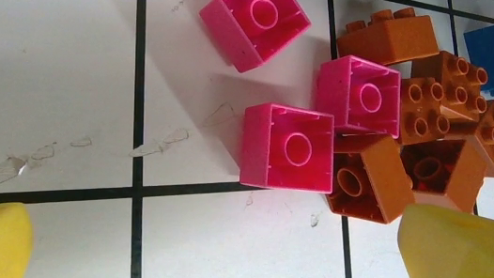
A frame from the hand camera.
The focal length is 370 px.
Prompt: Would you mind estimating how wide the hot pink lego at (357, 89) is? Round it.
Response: ~4 cm

